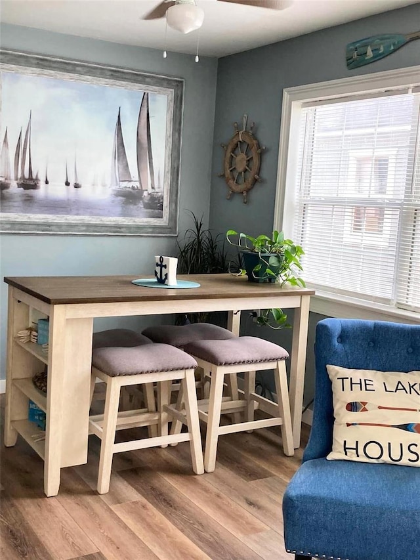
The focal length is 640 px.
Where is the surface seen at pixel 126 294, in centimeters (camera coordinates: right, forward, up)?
(-38, 296, -7)

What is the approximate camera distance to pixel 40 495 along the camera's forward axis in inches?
111

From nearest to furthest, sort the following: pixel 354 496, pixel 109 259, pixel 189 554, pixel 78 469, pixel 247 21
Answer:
pixel 354 496 < pixel 189 554 < pixel 78 469 < pixel 247 21 < pixel 109 259

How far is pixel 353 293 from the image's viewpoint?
381cm

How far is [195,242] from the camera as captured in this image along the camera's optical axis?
15.9 ft

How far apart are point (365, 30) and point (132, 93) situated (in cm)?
168

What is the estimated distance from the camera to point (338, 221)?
12.9 ft

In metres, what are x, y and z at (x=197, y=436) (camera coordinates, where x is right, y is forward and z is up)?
(-0.06, 3.14, -0.76)

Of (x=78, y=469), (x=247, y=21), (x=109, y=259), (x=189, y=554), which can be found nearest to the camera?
(x=189, y=554)

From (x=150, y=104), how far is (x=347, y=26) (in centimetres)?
151

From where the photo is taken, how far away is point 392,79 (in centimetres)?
343

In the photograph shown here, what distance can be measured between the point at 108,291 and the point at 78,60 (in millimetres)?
2024

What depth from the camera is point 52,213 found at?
4320mm

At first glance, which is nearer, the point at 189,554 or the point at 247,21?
the point at 189,554

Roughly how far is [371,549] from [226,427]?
1.35m

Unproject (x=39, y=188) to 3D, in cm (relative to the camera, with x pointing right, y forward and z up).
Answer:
(-113, 426, 61)

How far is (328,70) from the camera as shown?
12.6 feet

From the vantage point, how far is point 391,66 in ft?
11.3

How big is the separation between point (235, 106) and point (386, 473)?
3115mm

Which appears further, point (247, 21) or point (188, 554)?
point (247, 21)

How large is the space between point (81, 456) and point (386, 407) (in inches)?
56.2

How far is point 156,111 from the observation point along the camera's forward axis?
4609 millimetres

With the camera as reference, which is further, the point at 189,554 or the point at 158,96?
the point at 158,96
